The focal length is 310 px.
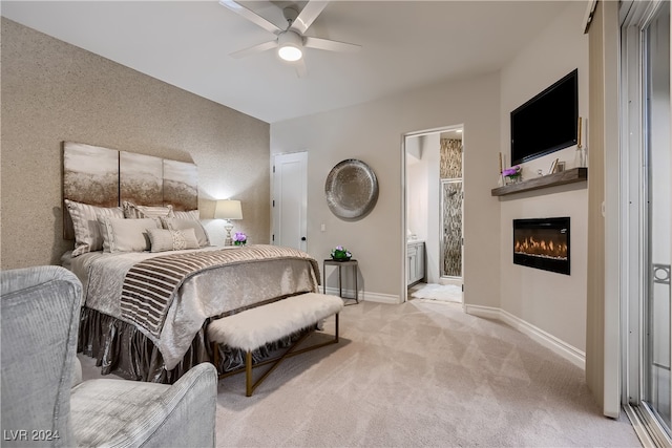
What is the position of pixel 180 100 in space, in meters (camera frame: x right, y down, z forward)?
(-2.04, -1.62, 4.09)

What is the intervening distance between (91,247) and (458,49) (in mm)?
4049

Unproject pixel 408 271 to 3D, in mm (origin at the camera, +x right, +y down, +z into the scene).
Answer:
(1196, 774, 5129)

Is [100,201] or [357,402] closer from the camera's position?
[357,402]

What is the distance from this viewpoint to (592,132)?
1.98 meters

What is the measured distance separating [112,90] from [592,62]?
170 inches

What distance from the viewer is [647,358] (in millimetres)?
1818

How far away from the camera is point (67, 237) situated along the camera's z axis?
3.06 metres

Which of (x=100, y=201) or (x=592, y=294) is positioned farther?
(x=100, y=201)

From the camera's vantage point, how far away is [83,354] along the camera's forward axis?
8.66 feet

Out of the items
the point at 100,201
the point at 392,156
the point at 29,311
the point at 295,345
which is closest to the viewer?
the point at 29,311

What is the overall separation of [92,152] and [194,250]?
1.47m

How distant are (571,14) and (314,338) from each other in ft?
11.5

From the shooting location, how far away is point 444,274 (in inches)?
230

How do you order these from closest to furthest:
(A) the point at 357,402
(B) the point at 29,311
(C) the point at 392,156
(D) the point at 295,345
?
(B) the point at 29,311 < (A) the point at 357,402 < (D) the point at 295,345 < (C) the point at 392,156

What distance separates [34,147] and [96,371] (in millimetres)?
2113

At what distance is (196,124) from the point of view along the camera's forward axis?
432 centimetres

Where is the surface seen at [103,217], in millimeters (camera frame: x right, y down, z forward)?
(-2242, -61, 3018)

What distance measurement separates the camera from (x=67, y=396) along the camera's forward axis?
53 centimetres

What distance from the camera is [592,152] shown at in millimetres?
1988

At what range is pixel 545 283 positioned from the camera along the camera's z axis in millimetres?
2857

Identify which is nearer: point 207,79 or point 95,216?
point 95,216

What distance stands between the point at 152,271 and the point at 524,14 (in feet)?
11.7
